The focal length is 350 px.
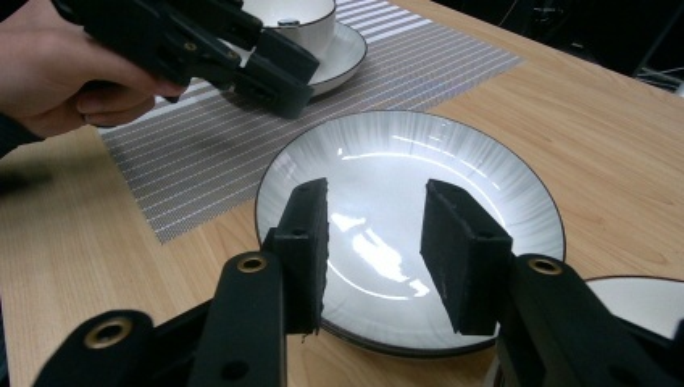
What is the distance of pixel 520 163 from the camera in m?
0.234

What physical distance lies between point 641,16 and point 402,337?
1767mm

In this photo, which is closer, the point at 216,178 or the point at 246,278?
the point at 246,278

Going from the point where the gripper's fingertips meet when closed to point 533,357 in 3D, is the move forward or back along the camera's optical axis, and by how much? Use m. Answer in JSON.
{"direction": "back", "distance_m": 0.046}

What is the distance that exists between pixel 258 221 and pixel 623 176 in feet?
0.974

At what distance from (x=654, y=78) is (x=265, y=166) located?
6.618 feet

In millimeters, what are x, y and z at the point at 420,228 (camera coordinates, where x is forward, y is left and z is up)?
(234, -53, -24)

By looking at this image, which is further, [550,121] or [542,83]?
[542,83]

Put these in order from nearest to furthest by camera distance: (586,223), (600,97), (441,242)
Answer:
1. (441,242)
2. (586,223)
3. (600,97)

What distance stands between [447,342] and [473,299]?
0.314 feet

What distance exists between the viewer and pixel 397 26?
1.620ft

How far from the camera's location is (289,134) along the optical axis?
1.043 feet

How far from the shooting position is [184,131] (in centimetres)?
31.9

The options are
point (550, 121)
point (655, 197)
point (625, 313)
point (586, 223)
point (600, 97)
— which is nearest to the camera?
point (625, 313)

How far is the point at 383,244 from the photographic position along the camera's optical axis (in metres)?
0.226

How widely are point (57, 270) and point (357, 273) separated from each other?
0.189 meters

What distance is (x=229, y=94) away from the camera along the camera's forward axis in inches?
14.31

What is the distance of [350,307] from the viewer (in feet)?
0.613

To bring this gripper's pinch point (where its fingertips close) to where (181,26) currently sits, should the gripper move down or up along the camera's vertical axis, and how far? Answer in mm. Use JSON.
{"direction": "up", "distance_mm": 86}

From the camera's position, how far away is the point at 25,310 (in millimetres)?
201

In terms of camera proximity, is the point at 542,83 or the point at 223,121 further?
the point at 542,83

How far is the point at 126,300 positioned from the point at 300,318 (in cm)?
17.9

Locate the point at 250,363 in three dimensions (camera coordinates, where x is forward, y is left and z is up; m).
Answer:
(0.047, 0.012, -0.023)

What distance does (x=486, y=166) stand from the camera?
0.250 meters

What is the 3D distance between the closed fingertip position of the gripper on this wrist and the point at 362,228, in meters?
0.122

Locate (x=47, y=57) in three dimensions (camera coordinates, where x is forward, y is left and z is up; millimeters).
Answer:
(171, 144, 66)

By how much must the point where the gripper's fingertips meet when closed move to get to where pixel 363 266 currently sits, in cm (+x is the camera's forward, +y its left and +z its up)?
(10.1, -0.5, -3.9)
